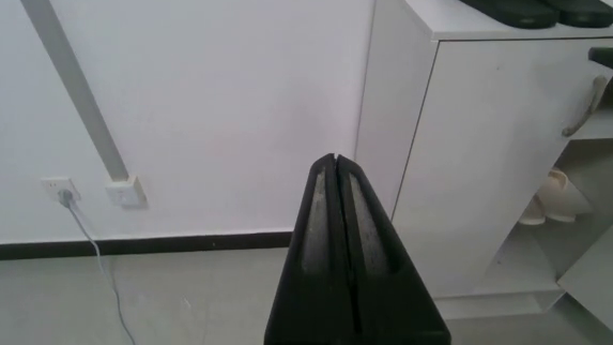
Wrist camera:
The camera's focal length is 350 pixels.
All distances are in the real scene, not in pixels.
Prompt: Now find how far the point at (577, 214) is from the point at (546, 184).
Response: 8.2cm

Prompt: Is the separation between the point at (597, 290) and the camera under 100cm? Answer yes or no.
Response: Yes

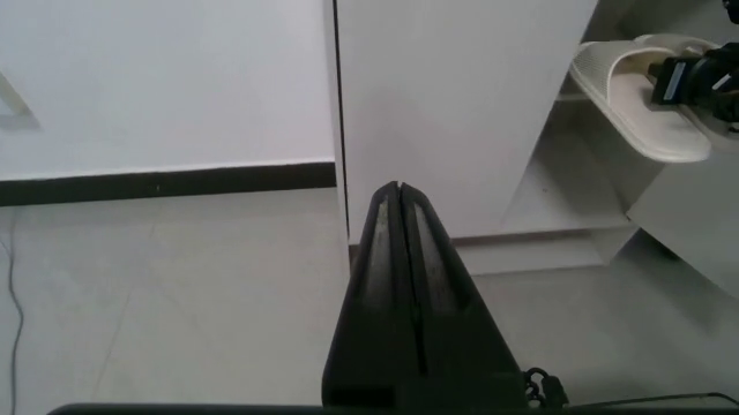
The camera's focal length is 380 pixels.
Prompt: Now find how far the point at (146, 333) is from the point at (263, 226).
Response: 22.6cm

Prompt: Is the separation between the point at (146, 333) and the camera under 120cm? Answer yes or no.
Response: Yes

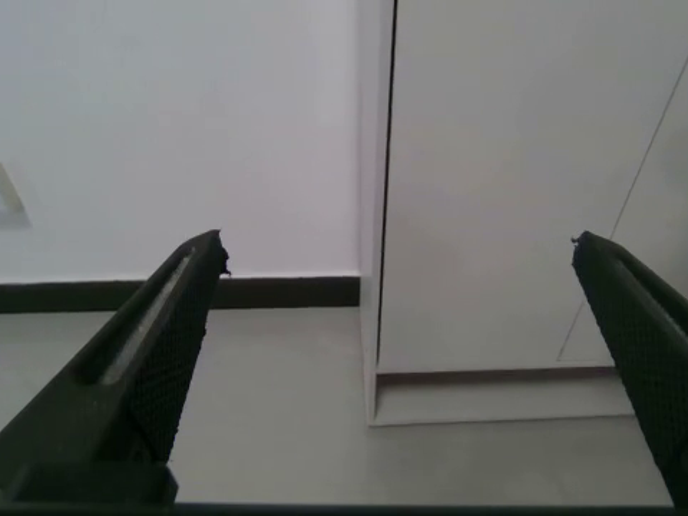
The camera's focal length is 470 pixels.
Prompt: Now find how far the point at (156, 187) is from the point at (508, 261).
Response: 42.9cm

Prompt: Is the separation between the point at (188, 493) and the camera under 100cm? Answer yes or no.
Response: Yes

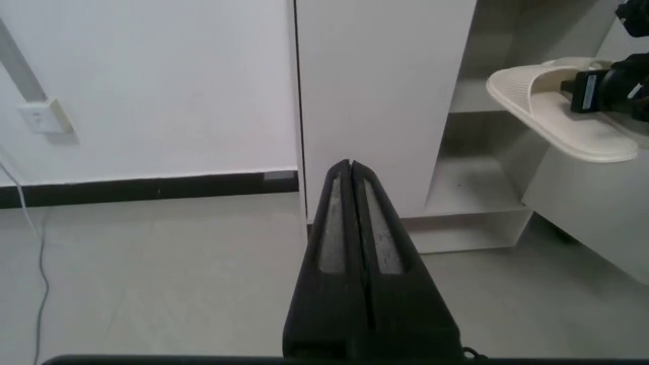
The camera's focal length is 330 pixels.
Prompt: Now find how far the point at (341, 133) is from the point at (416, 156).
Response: 12.2cm

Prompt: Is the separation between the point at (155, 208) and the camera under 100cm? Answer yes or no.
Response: Yes

